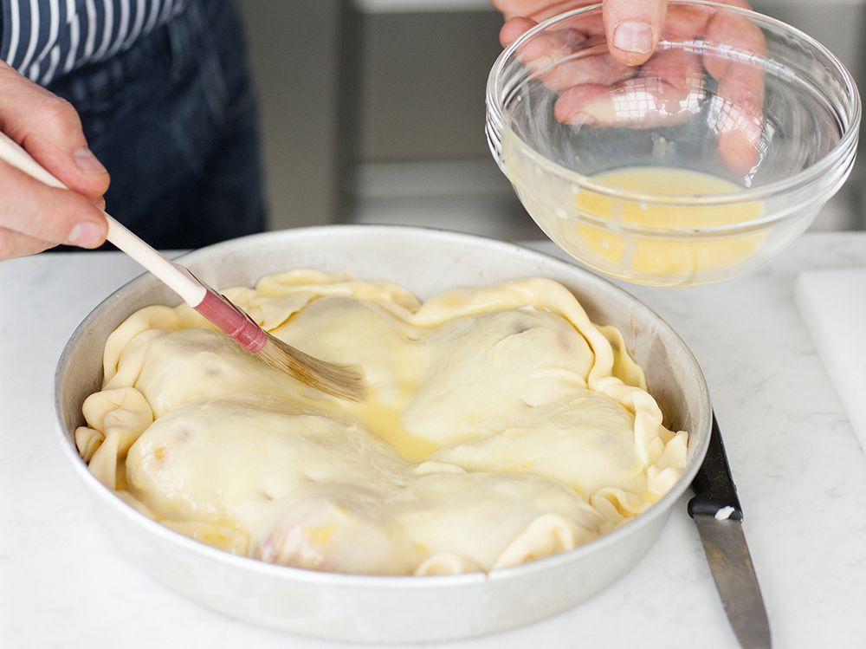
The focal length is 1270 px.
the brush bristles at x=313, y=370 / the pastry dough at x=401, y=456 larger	the pastry dough
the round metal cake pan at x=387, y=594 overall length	26.3 cm
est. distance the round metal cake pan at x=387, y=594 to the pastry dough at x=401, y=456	10.9 cm
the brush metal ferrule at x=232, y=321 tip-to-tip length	3.5 cm
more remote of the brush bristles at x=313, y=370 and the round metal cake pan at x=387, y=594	the brush bristles
